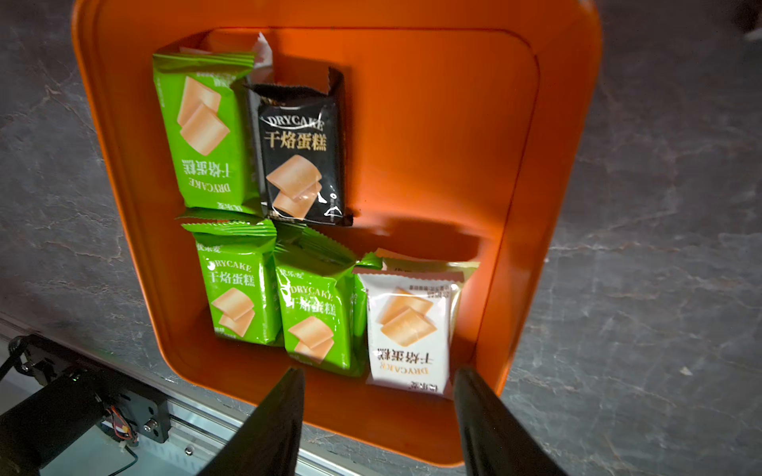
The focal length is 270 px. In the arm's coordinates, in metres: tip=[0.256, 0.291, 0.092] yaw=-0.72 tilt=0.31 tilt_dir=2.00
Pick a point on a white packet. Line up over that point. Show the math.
White packet: pixel (408, 298)
Where the gripper would land: (404, 305)
Offset right in the picture ≈ 0.002 m
Offset up in the picture ≈ 0.004 m
Picture right, in the arm's axes = (cos(yaw), sin(yaw)) = (cos(-0.72), sin(-0.72)) = (0.752, -0.659)
Picture up, in the arm's axes = (-sin(yaw), cos(yaw)) = (0.659, 0.752)
Move = offset right × picture right + offset up × picture up = 0.002 × (0.752, -0.659) + 0.004 × (0.659, 0.752) = (0.004, 0.002) m
Goal = tip + move = (0.256, 0.291) + (0.004, 0.002) = (0.260, 0.293) m
Length of the move = √(0.004² + 0.002²) = 0.004 m
Already lined up (within 0.02 m)? 0.004 < 0.02, so yes
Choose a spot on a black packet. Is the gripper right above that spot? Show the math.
Black packet: pixel (295, 113)
Where the gripper would land: (404, 305)
Offset right in the picture ≈ -0.059 m
Offset up in the picture ≈ 0.088 m
Picture right, in the arm's axes = (cos(yaw), sin(yaw)) = (cos(-0.72), sin(-0.72)) = (0.752, -0.659)
Picture up, in the arm's axes = (-sin(yaw), cos(yaw)) = (0.659, 0.752)
Move = offset right × picture right + offset up × picture up = -0.059 × (0.752, -0.659) + 0.088 × (0.659, 0.752) = (0.014, 0.105) m
Goal = tip + move = (0.256, 0.291) + (0.014, 0.105) = (0.270, 0.396) m
Length of the move = √(0.014² + 0.105²) = 0.106 m
Lined up (within 0.02 m)? 0.106 ≥ 0.02, so no
